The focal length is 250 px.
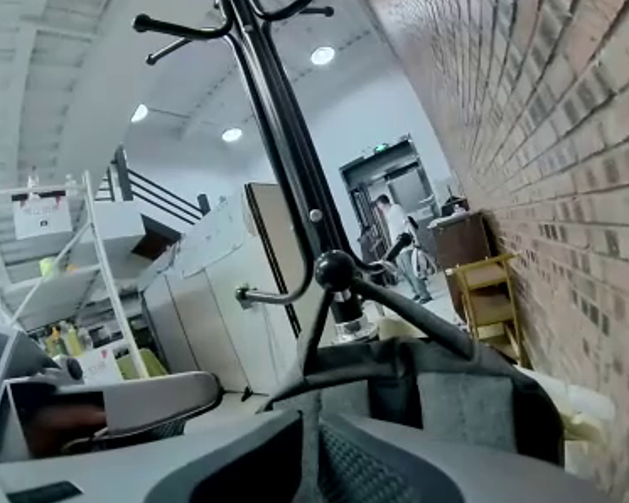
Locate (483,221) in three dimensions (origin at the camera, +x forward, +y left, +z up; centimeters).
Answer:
(183.7, -134.8, 26.8)

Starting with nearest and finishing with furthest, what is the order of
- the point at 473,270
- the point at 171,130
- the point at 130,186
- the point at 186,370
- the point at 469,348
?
the point at 469,348 → the point at 473,270 → the point at 186,370 → the point at 130,186 → the point at 171,130

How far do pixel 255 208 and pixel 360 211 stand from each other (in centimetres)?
408.5

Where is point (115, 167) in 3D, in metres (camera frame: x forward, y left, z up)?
(3.481, 3.177, 1.430)

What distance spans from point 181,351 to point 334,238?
3.389 m

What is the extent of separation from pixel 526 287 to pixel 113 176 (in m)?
5.045

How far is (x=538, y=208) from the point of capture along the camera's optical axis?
0.660 metres

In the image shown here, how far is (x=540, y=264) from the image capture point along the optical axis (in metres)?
0.771

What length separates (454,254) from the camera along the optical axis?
1.883m

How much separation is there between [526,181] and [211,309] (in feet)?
8.200

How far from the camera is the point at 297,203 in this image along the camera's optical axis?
0.261 metres

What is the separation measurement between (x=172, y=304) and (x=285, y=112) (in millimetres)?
3087

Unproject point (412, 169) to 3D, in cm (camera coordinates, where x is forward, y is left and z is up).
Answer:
(493.3, -195.9, 168.8)

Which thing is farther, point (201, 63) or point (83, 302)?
point (201, 63)

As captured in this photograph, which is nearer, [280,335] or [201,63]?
[280,335]

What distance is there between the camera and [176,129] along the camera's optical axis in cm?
495.6

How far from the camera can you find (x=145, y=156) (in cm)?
425.3

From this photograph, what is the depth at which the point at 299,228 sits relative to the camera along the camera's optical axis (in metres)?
0.268

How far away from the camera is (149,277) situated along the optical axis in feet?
9.878

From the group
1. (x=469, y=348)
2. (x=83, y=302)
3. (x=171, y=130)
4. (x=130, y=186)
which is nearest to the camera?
(x=469, y=348)

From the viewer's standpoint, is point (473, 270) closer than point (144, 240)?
Yes

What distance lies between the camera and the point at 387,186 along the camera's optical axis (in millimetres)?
5250

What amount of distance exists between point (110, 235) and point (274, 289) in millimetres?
2697
